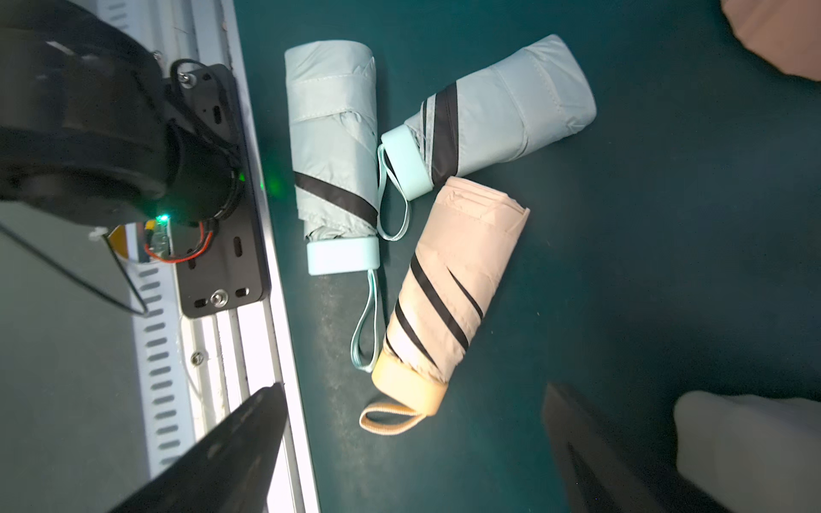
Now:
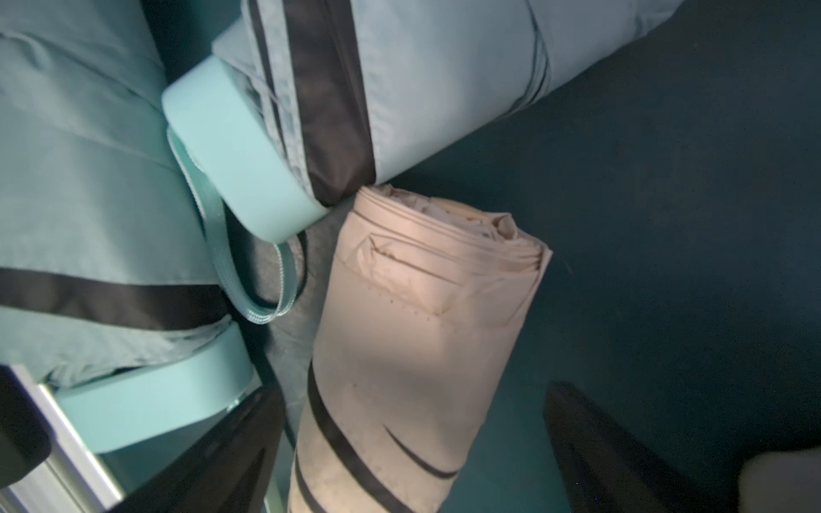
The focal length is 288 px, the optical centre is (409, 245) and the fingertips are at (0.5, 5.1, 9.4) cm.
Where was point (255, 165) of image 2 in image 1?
[411, 162]
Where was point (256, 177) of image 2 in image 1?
[411, 167]
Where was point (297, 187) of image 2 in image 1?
[425, 172]
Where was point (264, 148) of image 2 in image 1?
[416, 156]
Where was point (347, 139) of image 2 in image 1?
[449, 156]
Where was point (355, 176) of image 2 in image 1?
[448, 171]
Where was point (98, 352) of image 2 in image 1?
[337, 221]
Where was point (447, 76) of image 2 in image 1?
[489, 138]
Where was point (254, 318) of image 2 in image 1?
[385, 237]
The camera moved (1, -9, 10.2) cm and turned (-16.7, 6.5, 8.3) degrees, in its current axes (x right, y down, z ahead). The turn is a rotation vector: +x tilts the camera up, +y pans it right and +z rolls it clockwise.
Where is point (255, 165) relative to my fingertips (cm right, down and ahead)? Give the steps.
Same point in image 1: (411, 162)
Lens distortion: small, but non-square pixels can throw off triangulation
Depth by eye: about 8.0 cm
Right of the camera = (x - centre x) * depth / focal length = (255 - 409) * 8.0 / 288 = -4.3 cm
Down from the camera = (y - centre y) * depth / focal length = (165 - 245) * 8.0 / 288 = -2.2 cm
From the fingertips = (right, down, depth) - fingertips = (-4.3, -2.2, 8.0) - (0.5, 5.1, 9.4) = (-4.8, -7.3, -1.4) cm
Would the fingertips close on that exact spot? no
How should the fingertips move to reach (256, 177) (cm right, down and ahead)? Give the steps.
Same point in image 1: (411, 167)
Lens distortion: small, but non-square pixels can throw off triangulation
Depth by eye: about 8.1 cm
Right of the camera = (x - centre x) * depth / focal length = (256 - 409) * 8.1 / 288 = -4.3 cm
Down from the camera = (y - centre y) * depth / focal length = (177 - 245) * 8.1 / 288 = -1.9 cm
From the fingertips = (right, down, depth) - fingertips = (-4.3, -1.9, 8.1) - (0.5, 5.1, 9.4) = (-4.8, -7.0, -1.3) cm
Would the fingertips close on that exact spot? no
